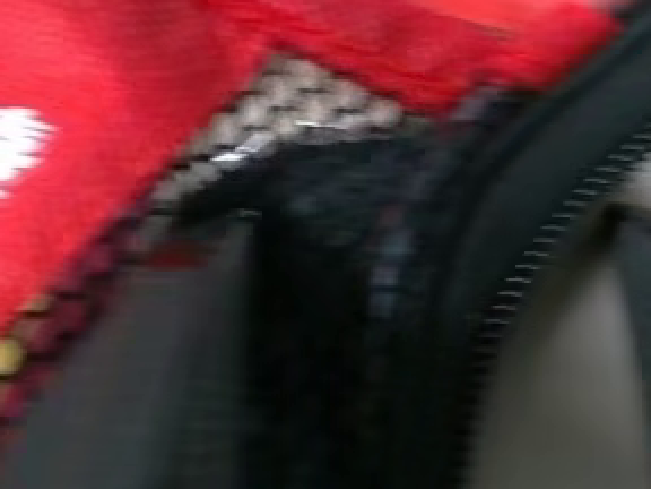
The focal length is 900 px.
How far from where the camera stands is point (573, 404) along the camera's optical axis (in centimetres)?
9.8

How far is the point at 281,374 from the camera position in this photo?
8.7 centimetres

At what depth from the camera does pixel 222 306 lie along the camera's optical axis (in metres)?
0.080

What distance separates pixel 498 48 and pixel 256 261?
0.033 metres

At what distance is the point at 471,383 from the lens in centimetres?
8.9

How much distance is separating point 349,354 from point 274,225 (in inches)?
0.59

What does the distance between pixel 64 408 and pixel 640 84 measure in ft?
0.206

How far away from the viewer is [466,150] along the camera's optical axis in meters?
0.088

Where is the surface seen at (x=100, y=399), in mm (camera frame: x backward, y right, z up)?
(-69, -17, -12)

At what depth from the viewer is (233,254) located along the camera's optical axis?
0.085 meters

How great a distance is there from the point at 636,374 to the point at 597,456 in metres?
0.013

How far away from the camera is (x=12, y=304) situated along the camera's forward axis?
0.289 ft

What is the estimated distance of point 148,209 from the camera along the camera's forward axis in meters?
0.092

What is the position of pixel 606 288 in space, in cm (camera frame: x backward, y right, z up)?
(-9.3, 2.9, -0.4)

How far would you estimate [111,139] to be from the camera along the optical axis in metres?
0.094

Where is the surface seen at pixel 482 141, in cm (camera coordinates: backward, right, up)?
(-8.8, 1.6, 1.0)

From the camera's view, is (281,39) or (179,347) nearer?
(179,347)
